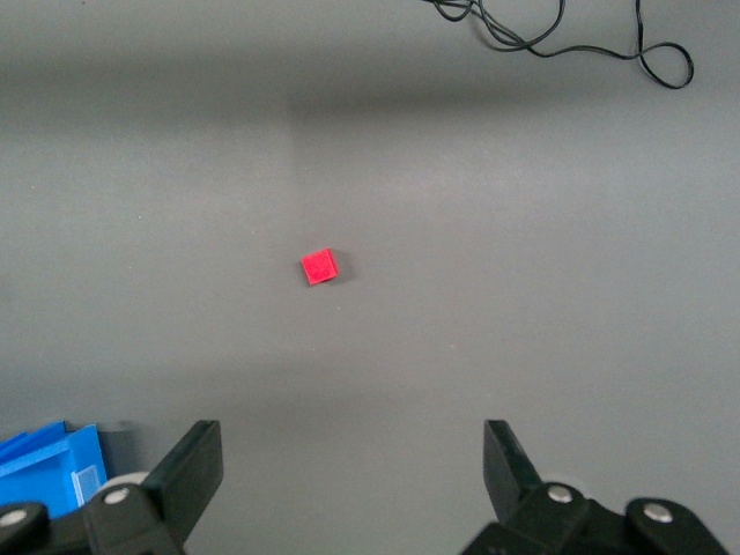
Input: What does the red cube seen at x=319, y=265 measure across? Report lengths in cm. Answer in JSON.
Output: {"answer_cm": 4.1}
